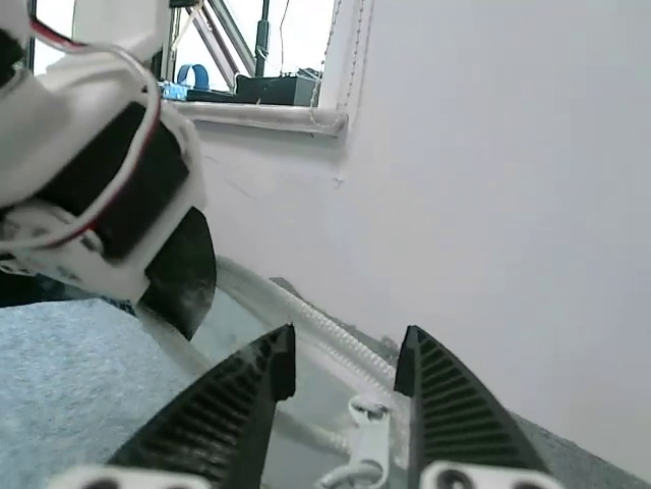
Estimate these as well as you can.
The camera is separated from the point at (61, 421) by 36 cm.
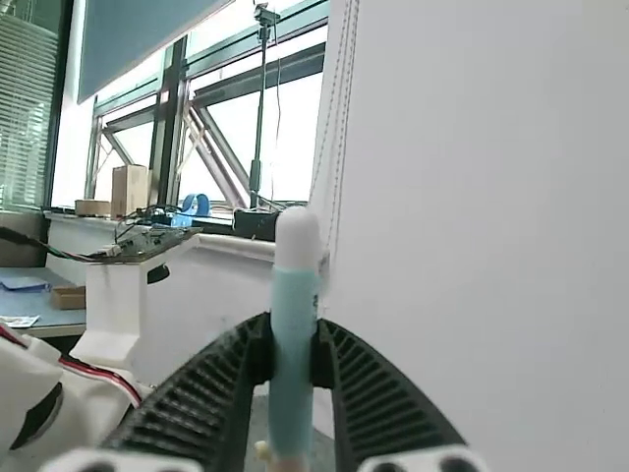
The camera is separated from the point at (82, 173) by 208 cm.
